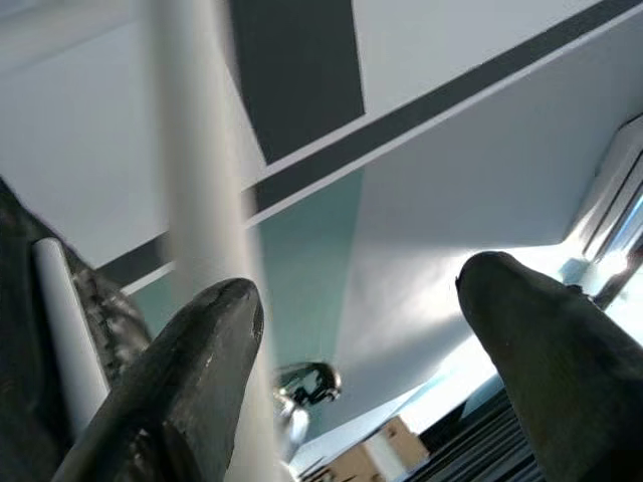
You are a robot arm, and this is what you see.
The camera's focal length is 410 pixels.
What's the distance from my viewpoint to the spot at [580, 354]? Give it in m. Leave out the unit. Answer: 0.063
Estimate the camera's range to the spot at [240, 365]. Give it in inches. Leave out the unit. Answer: 3.3
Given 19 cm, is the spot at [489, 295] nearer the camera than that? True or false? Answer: True
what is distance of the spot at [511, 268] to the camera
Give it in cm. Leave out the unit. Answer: 8.7
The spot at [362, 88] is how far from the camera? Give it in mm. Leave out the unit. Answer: 755
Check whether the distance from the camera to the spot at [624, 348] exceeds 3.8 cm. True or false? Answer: True
